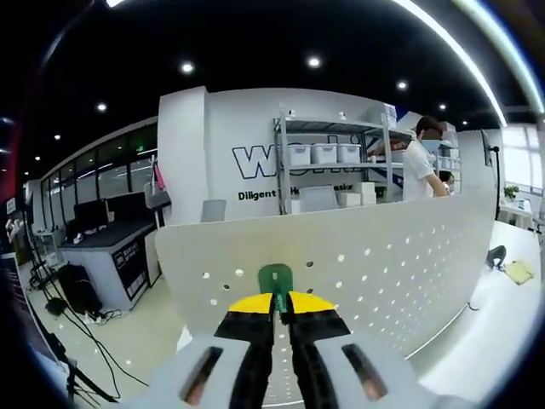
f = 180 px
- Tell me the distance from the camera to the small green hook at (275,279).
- 122 millimeters from the camera.
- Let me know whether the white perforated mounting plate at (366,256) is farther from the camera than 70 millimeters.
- Yes.
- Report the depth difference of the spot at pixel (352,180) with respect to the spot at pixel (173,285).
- My estimate is 2603 millimeters.
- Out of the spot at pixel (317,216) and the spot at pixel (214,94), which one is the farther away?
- I think the spot at pixel (214,94).
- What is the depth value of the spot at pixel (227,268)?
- I'd estimate 119 millimeters.
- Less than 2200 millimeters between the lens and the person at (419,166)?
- Yes.
